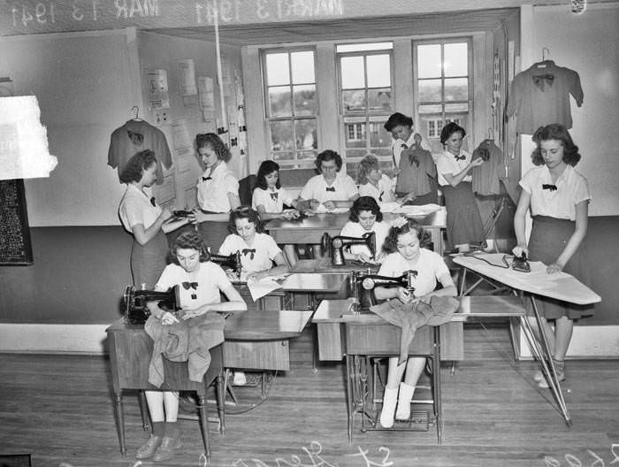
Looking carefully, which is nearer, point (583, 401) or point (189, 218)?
point (583, 401)

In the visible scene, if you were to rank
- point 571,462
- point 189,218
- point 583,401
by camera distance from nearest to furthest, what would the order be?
1. point 571,462
2. point 583,401
3. point 189,218

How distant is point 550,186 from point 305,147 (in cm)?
459

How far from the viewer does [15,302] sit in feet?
17.3

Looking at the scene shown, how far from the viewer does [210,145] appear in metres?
5.24

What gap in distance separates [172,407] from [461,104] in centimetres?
554

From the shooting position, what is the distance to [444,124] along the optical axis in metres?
8.18

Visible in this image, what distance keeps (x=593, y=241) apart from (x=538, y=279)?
1.09 meters

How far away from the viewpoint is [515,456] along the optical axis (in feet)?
11.4

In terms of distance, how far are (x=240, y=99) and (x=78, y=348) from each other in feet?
12.8

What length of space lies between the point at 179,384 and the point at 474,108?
222 inches

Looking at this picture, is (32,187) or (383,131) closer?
(32,187)

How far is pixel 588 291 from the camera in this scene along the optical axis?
3.54 meters

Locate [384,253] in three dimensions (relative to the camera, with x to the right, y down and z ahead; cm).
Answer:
(48, 13, 473)

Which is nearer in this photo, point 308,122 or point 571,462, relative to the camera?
point 571,462

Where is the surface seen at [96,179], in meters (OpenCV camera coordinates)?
(-1.49, -0.38, 5.10)

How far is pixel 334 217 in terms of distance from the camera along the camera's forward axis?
580cm

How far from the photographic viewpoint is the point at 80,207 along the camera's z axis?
17.0 feet

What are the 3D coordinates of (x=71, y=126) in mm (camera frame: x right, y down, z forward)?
(-1643, -735, 5023)

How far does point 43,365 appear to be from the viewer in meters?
5.07

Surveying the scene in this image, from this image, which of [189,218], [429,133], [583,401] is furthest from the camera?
[429,133]

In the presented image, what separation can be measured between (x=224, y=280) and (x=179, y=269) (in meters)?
0.24

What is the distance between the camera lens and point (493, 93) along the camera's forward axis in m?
6.89
